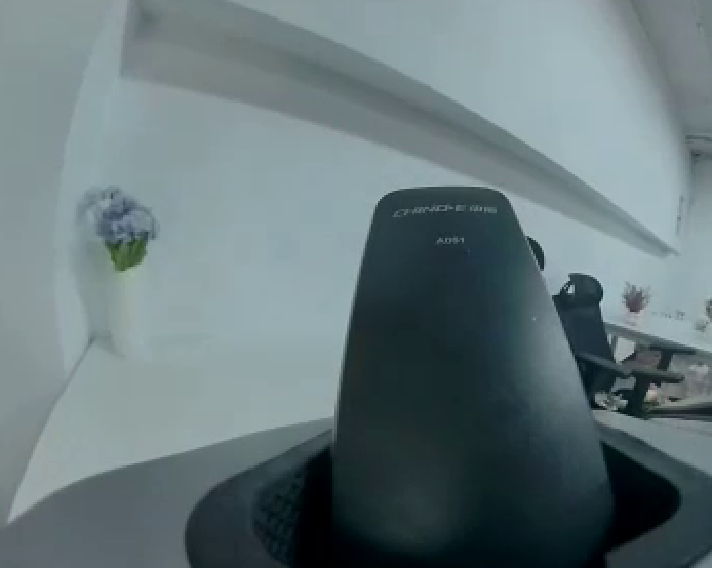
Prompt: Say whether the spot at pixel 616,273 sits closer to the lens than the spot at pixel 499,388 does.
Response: Nope

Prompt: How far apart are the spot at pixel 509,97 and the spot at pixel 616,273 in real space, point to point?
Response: 1958mm

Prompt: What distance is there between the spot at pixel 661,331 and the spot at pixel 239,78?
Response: 2166mm

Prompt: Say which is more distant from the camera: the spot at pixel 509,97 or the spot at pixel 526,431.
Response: The spot at pixel 509,97

